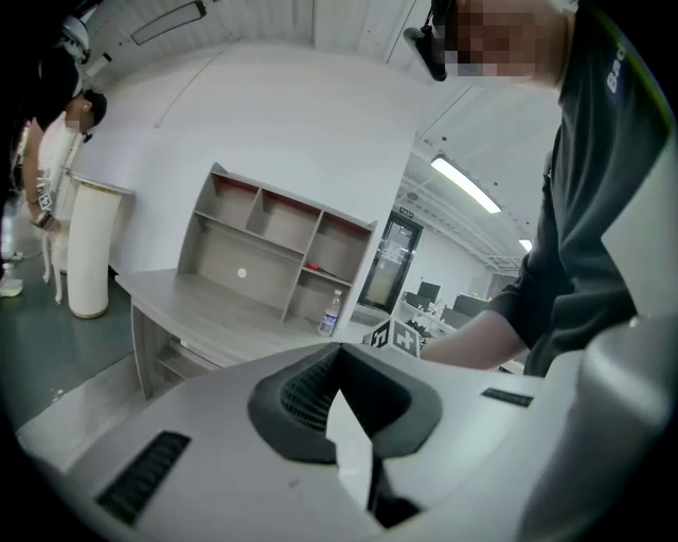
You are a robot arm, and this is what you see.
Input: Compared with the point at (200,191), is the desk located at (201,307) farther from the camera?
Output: No.
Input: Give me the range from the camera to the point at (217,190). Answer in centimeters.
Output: About 67.1 cm.
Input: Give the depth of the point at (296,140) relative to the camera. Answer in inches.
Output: About 28.6 in.
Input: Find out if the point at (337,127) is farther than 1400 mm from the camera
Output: No.
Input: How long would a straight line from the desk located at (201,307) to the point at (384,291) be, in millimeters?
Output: About 3798 mm.
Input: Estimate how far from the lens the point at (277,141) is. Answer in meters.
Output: About 0.712 m.
